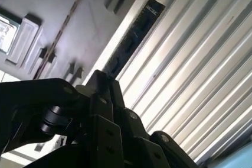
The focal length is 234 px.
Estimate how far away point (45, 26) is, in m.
0.25
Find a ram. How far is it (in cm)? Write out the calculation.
Position in the image: (134, 41)
Edge pixels: (108, 74), (158, 2)
Apparent span = √((158 - 108)² + (74 - 2)²) = 88 px
Physical span ≈ 5.2 cm
Depth = focal length · physical span / apparent span = 234 · 5.2 / 88 = 13.8 cm
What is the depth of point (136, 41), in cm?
13.6
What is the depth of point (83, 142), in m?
0.09
